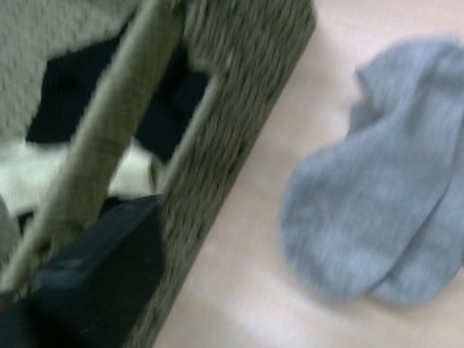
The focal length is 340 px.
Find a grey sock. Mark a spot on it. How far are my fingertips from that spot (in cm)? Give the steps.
Where the fingertips would meet: at (311, 208), depth ≈ 11.2 cm
Grey sock: at (367, 188), depth ≈ 18.3 cm
Forward = object depth - fingertip depth = 18.3 - 11.2 = 7.1 cm
Right of the fingertips ≈ 3.6 cm
Down from the fingertips ≈ -0.7 cm
Distance = sqrt(forward^2 + right^2 + down^2) = sqrt(7.1^2 + 3.6^2 + (-0.7)^2) = 8.0 cm
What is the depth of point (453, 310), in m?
0.182
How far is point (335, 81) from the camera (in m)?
0.222
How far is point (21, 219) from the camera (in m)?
0.225
